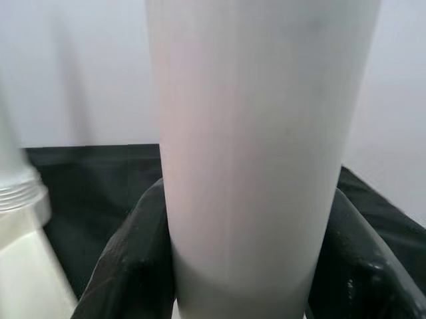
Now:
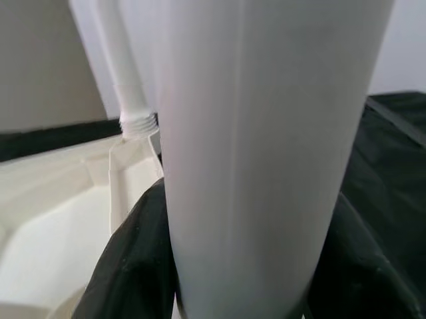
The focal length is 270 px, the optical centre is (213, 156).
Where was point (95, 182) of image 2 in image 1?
out of view
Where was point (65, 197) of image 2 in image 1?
out of view
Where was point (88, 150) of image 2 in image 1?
out of view
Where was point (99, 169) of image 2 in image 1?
out of view
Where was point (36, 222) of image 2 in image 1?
out of view
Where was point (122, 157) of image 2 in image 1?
out of view
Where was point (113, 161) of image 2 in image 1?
out of view
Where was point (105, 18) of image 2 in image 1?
out of view
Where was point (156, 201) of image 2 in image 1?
on the gripper
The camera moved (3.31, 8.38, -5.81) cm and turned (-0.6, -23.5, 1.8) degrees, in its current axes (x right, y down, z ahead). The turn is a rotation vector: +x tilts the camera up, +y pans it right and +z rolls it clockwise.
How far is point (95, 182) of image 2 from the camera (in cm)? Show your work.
Match in image 1: out of view, so can't triangulate
Depth by eye ≈ 32.2 cm
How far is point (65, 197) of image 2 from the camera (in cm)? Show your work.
Match in image 1: out of view, so can't triangulate
Depth by eye ≈ 29.8 cm
